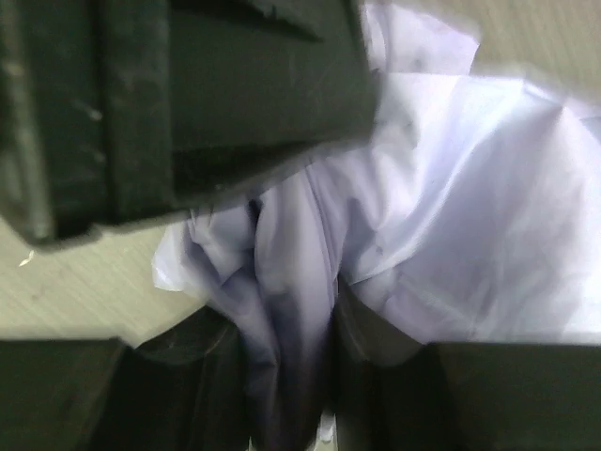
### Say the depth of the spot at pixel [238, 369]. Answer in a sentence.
The camera is separated from the spot at pixel [238, 369] by 10.0 cm.

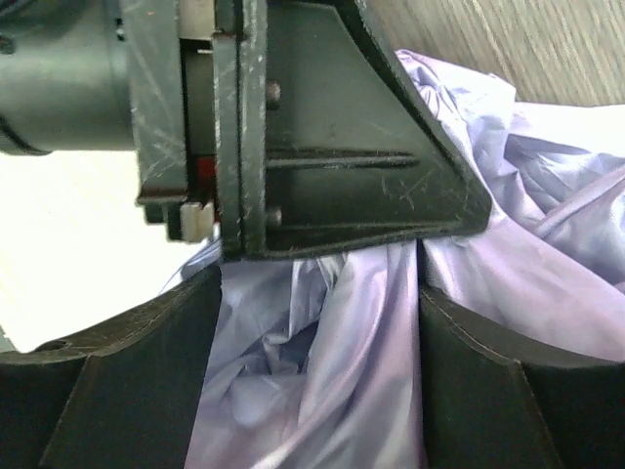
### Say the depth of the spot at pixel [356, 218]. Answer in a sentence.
The camera is separated from the spot at pixel [356, 218] by 10.9 cm.

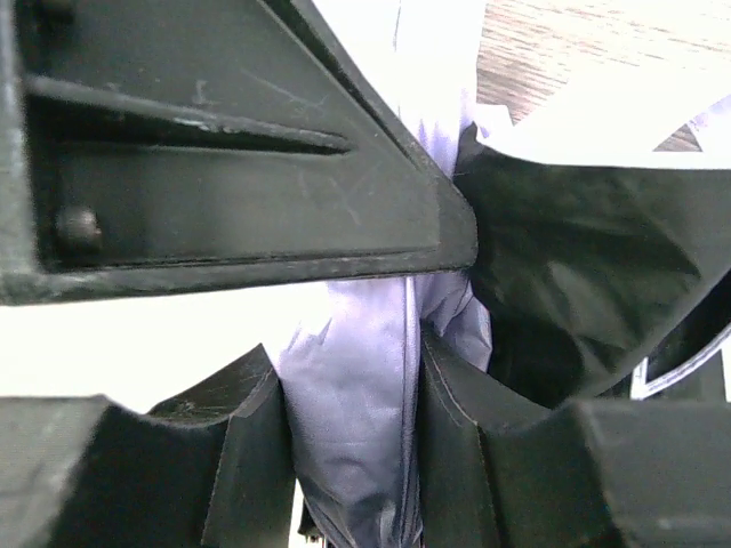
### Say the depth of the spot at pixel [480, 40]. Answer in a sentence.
The camera is separated from the spot at pixel [480, 40] by 16.9 cm.

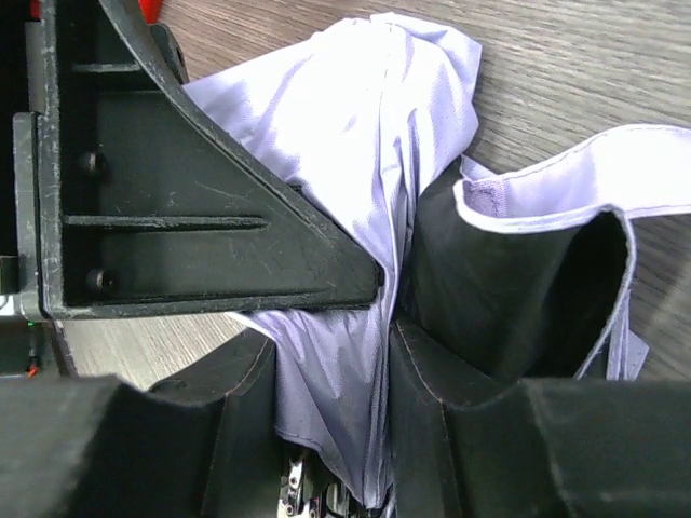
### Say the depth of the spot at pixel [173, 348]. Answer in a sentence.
The camera is separated from the spot at pixel [173, 348] by 27.6 cm.

